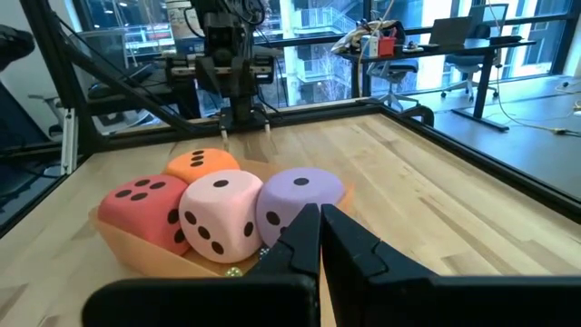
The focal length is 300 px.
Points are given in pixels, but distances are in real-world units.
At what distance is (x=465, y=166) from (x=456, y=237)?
0.626 feet

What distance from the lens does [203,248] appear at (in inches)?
12.68

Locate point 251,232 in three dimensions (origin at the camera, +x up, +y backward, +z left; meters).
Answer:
(-0.076, -0.316, 0.049)

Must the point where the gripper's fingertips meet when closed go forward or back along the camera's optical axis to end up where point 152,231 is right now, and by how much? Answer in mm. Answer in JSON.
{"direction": "forward", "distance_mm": 196}

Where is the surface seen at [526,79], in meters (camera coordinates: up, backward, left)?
(1.219, -4.234, -3.371)

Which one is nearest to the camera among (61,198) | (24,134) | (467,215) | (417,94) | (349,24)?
(467,215)

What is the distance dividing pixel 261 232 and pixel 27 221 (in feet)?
1.275

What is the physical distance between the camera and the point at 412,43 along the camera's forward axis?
8.334 ft

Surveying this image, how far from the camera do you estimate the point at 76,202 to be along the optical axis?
1.570ft

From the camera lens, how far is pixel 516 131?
2.829 metres

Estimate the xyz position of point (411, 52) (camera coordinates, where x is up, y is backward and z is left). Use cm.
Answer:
(90.4, -238.1, -94.4)

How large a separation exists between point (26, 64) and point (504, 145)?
13.431 feet

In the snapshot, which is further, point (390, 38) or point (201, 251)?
point (390, 38)

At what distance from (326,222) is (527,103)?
4.428 m

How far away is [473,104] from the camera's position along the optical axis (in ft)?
11.576

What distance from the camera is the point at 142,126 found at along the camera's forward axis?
0.791 metres

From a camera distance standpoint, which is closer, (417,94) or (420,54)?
(420,54)

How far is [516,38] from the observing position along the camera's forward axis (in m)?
2.837

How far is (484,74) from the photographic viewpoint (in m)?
3.019

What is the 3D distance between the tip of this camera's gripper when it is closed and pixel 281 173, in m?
0.241

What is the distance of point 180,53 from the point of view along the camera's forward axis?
1.687 feet

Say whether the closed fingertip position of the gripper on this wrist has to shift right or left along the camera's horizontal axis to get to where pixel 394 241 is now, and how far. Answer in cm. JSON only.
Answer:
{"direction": "right", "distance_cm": 10.4}

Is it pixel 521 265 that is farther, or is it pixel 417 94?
pixel 417 94

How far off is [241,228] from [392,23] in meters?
2.546

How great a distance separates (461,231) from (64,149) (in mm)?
732

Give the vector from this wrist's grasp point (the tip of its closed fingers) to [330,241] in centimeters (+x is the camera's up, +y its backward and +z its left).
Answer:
(-0.4, 2.6, 0.1)

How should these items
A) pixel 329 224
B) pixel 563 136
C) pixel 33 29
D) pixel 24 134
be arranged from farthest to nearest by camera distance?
pixel 563 136
pixel 24 134
pixel 33 29
pixel 329 224
